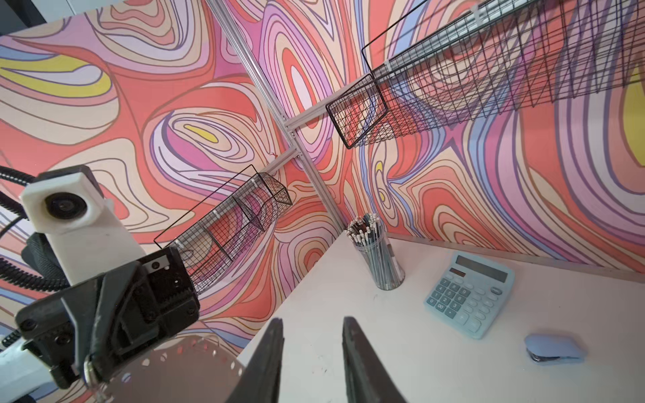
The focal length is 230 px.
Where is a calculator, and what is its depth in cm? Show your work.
Pixel: (467, 298)
Edges: (450, 325), (490, 260)
Span in the image = √((490 − 450)² + (325 − 260)²) = 76 px
Actual span ≈ 15.4 cm
Depth = focal length × actual span / span in the image = 230 × 15.4 / 76 = 46.6 cm
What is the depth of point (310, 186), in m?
0.925
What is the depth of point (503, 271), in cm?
44.7
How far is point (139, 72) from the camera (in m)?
0.627
